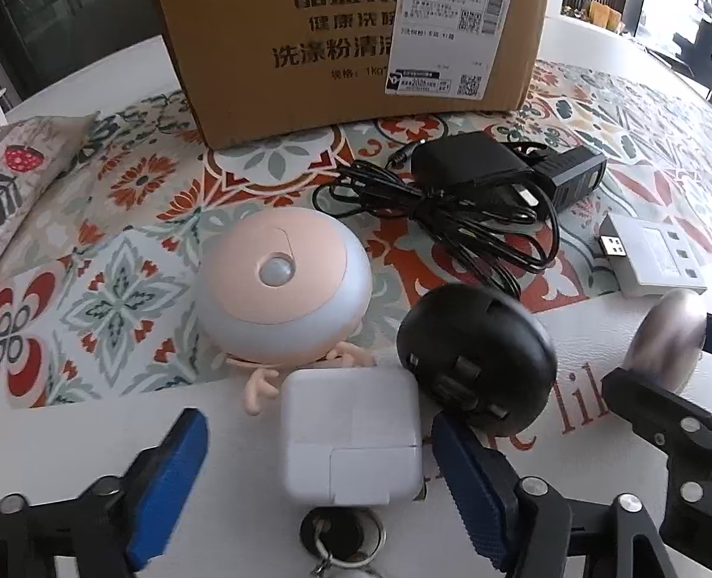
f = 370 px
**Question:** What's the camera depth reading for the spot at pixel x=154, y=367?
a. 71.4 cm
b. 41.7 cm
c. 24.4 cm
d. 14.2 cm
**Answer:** d. 14.2 cm

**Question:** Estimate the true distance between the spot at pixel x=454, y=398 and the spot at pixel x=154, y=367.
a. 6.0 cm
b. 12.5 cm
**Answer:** b. 12.5 cm

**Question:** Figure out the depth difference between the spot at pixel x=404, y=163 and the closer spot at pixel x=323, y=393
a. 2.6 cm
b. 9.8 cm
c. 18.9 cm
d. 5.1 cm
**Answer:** b. 9.8 cm

